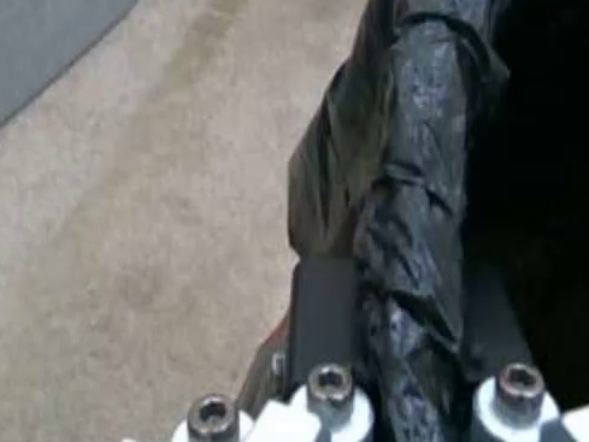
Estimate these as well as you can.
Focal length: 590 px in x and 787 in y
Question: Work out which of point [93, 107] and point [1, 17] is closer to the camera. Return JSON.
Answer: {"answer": "point [1, 17]"}

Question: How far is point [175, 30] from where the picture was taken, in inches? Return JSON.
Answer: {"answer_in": 30.8}

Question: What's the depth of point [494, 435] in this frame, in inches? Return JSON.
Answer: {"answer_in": 3.5}

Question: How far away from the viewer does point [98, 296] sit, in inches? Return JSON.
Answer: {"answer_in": 20.4}

